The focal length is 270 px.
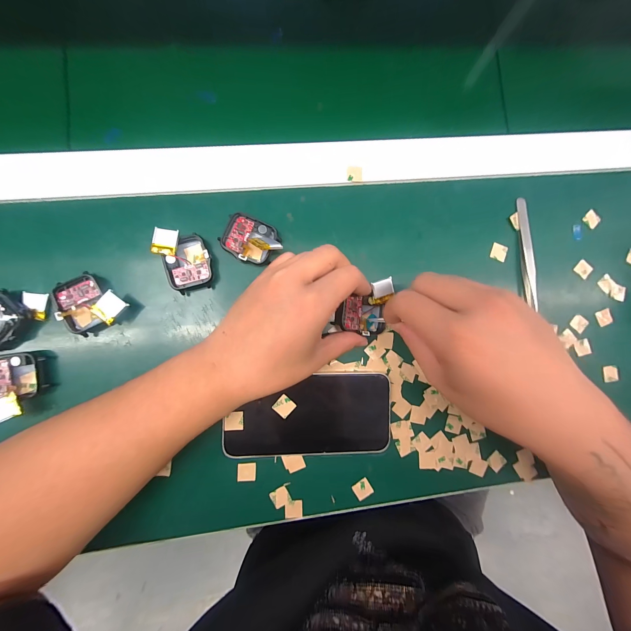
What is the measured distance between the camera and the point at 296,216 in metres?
0.24

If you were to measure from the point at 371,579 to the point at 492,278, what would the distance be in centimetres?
29.7

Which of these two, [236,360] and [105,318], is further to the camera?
[105,318]

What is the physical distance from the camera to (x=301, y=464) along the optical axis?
240 mm

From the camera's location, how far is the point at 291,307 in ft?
0.56

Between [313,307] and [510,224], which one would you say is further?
[510,224]

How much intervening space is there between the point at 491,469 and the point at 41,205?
1.524 feet

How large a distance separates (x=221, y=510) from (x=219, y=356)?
0.15 meters

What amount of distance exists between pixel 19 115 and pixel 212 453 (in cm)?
148.9

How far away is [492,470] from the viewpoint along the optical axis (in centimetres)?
25.5

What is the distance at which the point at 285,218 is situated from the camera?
24.4cm

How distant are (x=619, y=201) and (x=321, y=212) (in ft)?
1.00

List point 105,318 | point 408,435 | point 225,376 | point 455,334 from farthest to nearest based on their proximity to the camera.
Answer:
point 408,435
point 105,318
point 225,376
point 455,334

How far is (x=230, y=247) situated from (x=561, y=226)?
1.069 feet

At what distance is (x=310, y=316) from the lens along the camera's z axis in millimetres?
166

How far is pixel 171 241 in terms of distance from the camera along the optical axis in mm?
219

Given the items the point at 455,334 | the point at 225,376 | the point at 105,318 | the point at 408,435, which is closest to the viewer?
the point at 455,334

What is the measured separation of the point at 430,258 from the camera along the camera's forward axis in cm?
25.8

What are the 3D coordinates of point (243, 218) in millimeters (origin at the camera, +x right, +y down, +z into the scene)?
(-63, -85, 233)

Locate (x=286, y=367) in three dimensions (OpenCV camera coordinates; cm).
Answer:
(-2.0, 3.5, 18.1)

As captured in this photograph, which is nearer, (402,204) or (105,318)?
(105,318)

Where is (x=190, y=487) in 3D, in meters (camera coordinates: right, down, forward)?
(-0.107, 0.148, 0.230)

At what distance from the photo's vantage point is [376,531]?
28.1cm
